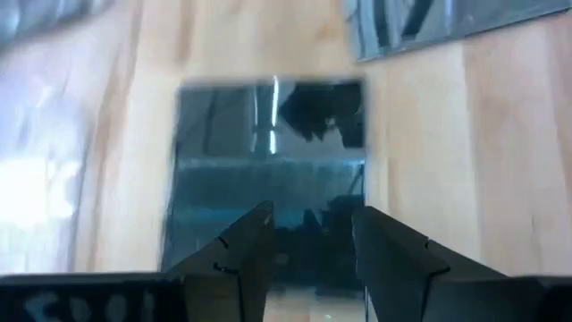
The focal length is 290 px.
jaw tip to the dark case at 267,161 distance	8 centimeters
